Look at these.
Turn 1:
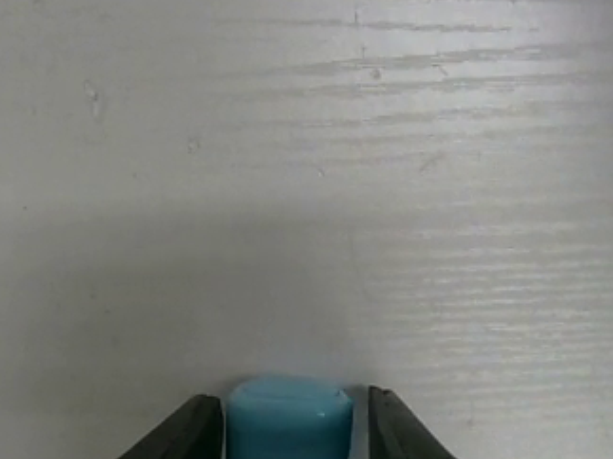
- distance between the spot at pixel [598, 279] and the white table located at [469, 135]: 4 cm
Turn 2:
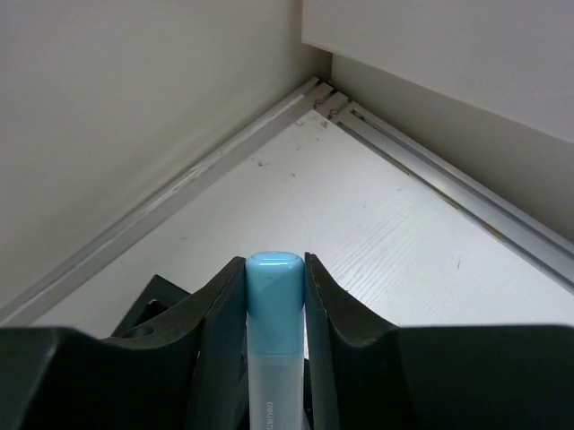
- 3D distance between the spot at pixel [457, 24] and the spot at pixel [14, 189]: 41 cm
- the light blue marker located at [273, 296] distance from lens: 13 cm
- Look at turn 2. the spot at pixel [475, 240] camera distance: 37 cm
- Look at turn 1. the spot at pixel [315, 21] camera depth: 14 cm
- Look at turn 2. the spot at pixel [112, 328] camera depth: 36 cm
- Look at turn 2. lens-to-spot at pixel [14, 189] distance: 31 cm
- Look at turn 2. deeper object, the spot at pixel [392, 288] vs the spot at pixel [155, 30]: the spot at pixel [392, 288]
